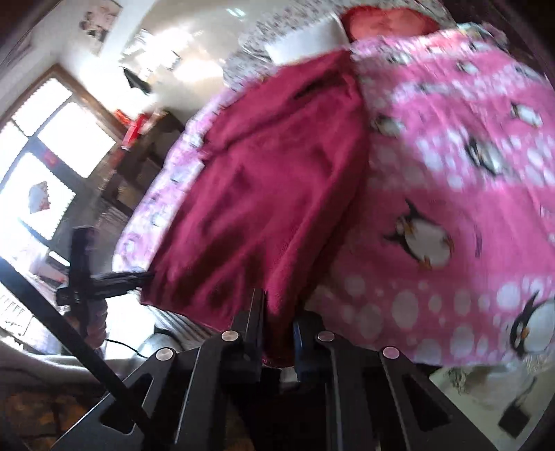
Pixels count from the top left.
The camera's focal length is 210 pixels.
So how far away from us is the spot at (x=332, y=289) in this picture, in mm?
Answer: 147 mm
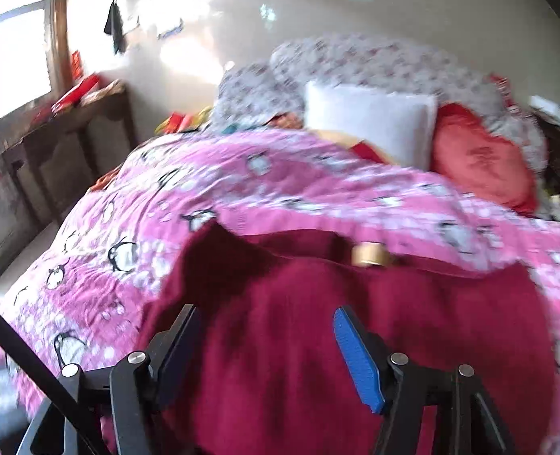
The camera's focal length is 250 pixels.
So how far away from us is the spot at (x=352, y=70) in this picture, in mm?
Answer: 675 mm
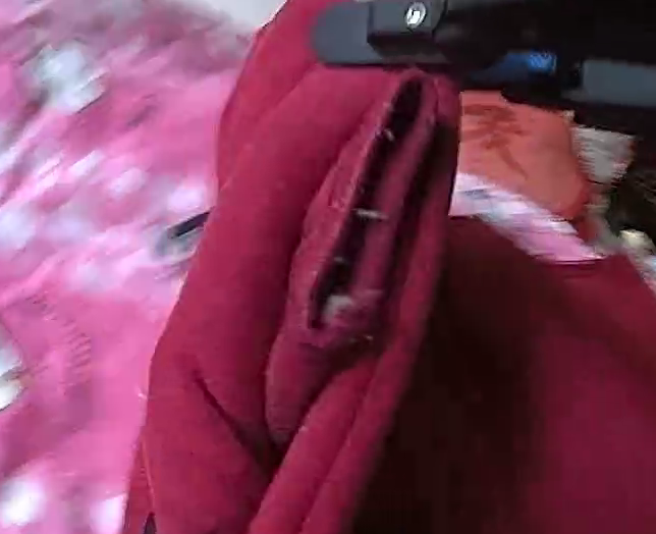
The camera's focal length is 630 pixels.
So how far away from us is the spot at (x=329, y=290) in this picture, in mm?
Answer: 92 mm
